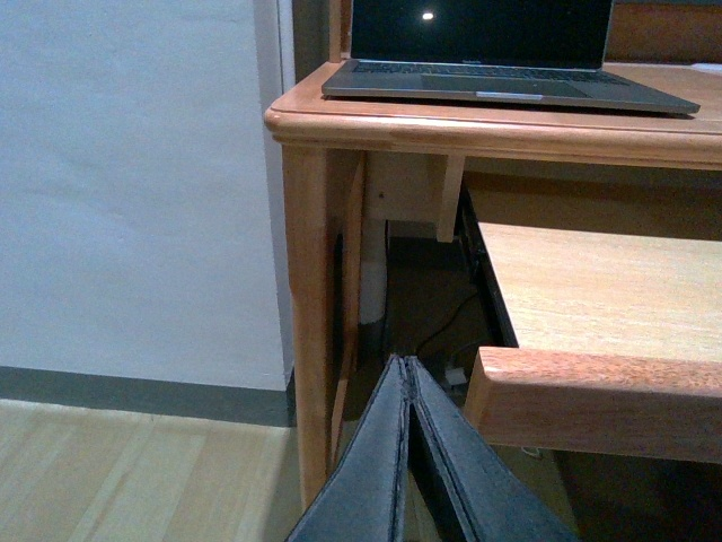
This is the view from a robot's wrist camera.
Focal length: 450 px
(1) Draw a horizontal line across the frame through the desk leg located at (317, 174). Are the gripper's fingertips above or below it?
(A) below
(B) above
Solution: A
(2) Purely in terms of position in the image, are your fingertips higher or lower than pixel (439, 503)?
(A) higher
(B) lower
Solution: A
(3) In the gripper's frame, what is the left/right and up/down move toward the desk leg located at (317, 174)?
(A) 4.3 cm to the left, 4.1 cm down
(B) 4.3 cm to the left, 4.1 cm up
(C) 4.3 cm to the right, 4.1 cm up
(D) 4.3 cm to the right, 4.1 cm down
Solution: A
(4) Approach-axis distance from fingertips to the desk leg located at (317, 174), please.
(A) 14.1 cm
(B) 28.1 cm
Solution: B
